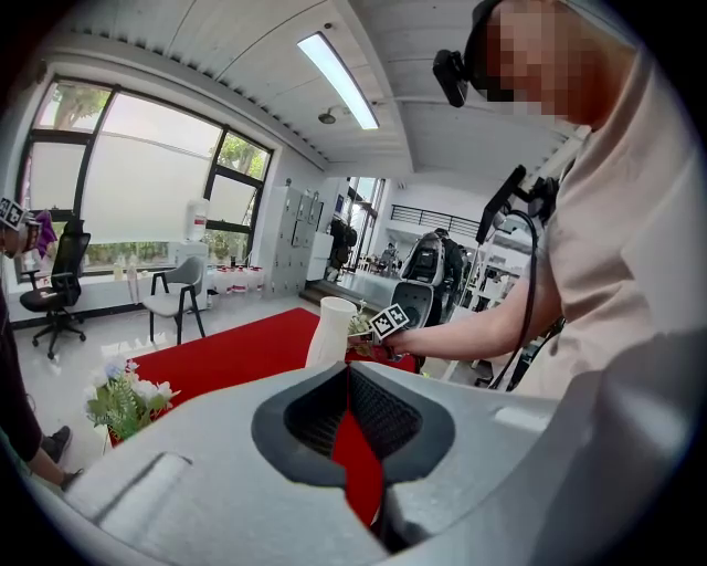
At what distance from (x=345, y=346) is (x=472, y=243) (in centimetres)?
672.0

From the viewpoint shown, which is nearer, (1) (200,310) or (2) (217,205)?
(1) (200,310)

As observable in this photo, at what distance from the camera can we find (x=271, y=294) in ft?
8.817

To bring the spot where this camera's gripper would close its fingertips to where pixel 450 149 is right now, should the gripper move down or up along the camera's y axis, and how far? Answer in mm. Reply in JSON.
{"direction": "up", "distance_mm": 1952}

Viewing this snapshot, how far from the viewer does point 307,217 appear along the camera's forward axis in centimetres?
285.3

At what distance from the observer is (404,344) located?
0.437 meters

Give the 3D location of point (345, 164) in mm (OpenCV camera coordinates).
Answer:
(-93, -2494, 3160)

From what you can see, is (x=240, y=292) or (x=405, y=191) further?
(x=405, y=191)

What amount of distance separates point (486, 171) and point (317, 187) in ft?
10.727

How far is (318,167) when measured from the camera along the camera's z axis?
3169 millimetres

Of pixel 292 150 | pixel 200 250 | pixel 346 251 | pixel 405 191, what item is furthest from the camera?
pixel 405 191

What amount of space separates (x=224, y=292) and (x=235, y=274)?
1.003ft

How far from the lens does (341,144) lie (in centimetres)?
247.4

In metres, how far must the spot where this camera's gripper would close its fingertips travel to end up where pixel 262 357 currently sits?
0.467

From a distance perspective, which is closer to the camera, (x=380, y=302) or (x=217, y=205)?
(x=217, y=205)

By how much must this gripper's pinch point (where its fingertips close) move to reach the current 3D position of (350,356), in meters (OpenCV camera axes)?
(-0.004, 0.215, 0.447)

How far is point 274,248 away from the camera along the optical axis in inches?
97.83

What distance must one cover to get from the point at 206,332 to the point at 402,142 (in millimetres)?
3366

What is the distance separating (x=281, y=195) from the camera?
7.762 ft

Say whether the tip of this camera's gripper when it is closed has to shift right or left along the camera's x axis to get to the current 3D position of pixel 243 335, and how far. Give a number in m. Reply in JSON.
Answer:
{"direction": "left", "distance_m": 0.377}

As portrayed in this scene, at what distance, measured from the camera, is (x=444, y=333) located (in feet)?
1.290

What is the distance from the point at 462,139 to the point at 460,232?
454.0cm

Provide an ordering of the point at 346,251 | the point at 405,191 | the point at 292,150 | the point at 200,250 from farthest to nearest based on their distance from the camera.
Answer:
1. the point at 405,191
2. the point at 346,251
3. the point at 292,150
4. the point at 200,250

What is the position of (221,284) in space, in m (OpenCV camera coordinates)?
(-1.810, 0.062, 2.028)

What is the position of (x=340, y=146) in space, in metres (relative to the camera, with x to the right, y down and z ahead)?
(-0.158, -2.431, 2.553)

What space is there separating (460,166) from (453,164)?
0.396 ft

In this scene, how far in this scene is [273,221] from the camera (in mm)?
2467
